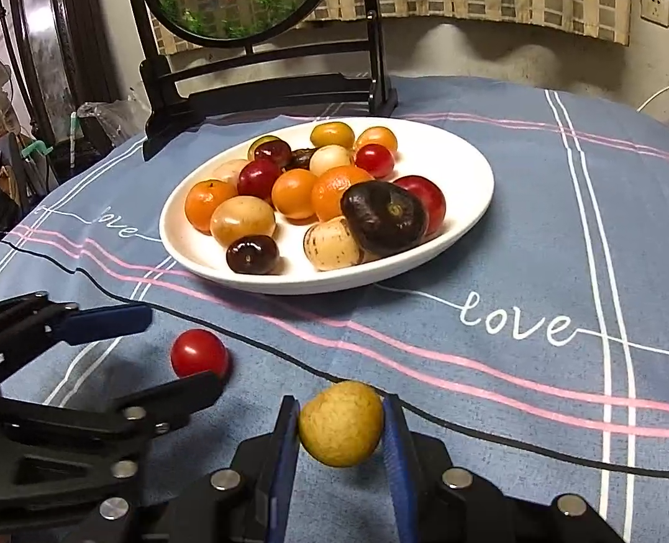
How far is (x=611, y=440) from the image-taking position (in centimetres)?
12.4

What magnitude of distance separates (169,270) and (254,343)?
111 mm

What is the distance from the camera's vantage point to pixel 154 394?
0.13 meters

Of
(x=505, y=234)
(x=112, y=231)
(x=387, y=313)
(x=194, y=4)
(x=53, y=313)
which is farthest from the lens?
(x=194, y=4)

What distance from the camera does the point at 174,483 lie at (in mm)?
149

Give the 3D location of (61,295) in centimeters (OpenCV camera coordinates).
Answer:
(-24.2, 1.4, 27.5)

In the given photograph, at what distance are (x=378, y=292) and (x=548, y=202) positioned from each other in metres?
0.16

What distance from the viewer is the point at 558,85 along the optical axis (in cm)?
81.6

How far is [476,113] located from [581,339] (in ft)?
1.09

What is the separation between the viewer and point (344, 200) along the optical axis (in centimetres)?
19.7

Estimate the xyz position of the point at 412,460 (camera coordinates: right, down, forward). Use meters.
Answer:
(0.018, 0.044, 0.080)

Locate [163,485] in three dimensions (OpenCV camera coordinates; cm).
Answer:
(-8.3, 10.0, 14.8)

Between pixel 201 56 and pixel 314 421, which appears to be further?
pixel 201 56

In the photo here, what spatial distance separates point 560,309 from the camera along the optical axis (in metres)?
0.18

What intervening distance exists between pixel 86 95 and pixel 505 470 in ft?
5.74

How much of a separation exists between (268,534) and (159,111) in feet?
1.99

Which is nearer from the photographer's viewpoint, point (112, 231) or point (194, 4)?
point (112, 231)

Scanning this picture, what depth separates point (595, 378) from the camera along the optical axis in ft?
0.49

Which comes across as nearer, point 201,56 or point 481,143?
point 481,143

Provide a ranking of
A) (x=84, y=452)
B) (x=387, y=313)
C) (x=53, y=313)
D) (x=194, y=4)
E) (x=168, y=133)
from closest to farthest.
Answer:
(x=84, y=452) → (x=53, y=313) → (x=387, y=313) → (x=194, y=4) → (x=168, y=133)

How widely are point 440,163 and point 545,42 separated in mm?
831

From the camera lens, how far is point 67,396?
191mm

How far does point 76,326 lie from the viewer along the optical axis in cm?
16.0
